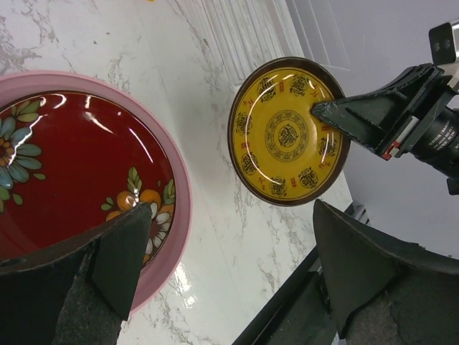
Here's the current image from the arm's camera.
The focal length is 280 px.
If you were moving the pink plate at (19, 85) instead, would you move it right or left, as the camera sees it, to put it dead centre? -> right
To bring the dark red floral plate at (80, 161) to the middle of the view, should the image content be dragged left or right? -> right
